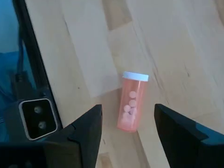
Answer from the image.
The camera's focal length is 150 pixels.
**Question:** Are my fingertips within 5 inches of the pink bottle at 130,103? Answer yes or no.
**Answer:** Yes

